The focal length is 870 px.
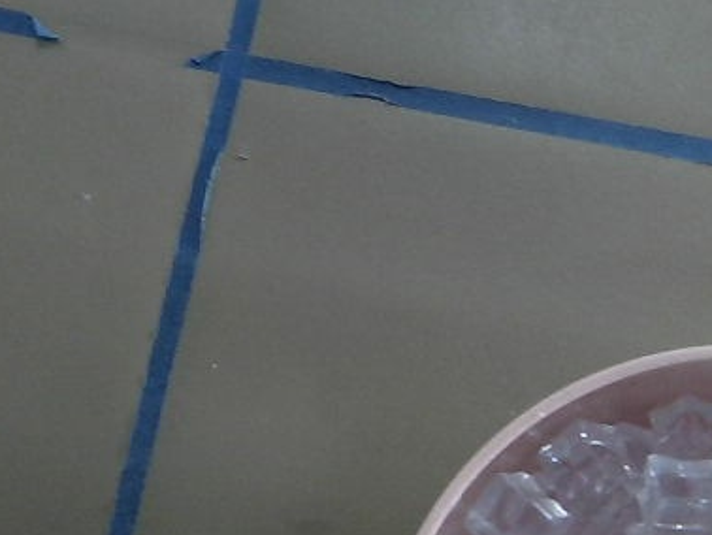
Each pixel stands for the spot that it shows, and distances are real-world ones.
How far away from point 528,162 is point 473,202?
0.087ft

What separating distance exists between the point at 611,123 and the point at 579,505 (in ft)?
0.503

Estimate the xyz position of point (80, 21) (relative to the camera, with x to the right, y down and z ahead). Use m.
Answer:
(-0.114, -0.102, 0.362)

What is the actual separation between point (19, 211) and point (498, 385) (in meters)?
0.202

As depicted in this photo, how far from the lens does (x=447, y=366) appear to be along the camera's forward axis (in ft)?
1.094

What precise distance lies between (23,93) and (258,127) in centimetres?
9.9

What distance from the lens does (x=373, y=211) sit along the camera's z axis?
344mm

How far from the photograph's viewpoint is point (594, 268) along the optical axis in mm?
337

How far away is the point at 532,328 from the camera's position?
0.334m

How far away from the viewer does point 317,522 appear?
32.6 centimetres

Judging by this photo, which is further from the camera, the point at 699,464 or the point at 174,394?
the point at 174,394

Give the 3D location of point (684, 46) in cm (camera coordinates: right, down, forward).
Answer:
(13.0, -8.8, 35.0)

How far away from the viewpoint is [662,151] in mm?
344

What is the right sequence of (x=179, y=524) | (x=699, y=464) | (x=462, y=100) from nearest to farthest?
(x=699, y=464)
(x=179, y=524)
(x=462, y=100)

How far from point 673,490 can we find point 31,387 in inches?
9.33

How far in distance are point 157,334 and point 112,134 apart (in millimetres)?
84

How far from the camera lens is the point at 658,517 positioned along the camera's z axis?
267 millimetres

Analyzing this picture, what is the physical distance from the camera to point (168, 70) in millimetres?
357

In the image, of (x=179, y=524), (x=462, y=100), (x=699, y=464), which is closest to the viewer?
(x=699, y=464)

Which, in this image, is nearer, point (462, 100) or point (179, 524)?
point (179, 524)

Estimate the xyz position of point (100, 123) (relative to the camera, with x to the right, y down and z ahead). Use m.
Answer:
(-0.104, -0.058, 0.354)

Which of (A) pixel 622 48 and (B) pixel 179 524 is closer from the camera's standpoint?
(B) pixel 179 524

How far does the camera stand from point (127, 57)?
0.358 metres
